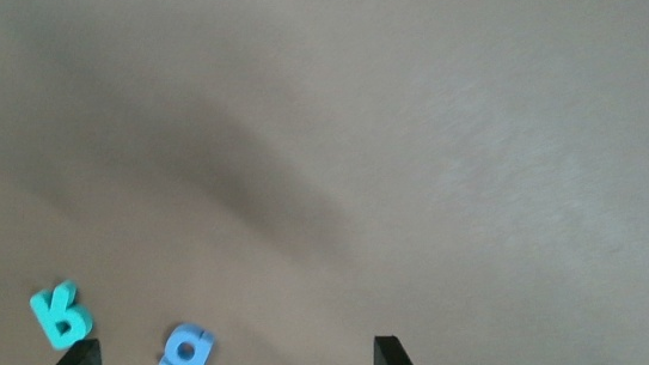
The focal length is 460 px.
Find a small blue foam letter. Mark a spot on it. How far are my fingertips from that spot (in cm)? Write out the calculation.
Where the fingertips would meet: pixel (238, 344), depth ≈ 16.4 cm
Small blue foam letter: pixel (190, 344), depth ≈ 25.7 cm
Forward = object depth - fingertip depth = 25.7 - 16.4 = 9.3 cm
Right of the fingertips ≈ -3.3 cm
Down from the fingertips ≈ 3.4 cm
Straight-line distance = sqrt(forward^2 + right^2 + down^2) = sqrt(9.3^2 + (-3.3)^2 + 3.4^2) = 10.4 cm
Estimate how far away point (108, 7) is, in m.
0.231
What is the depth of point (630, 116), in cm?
21.2
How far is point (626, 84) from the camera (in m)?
0.210
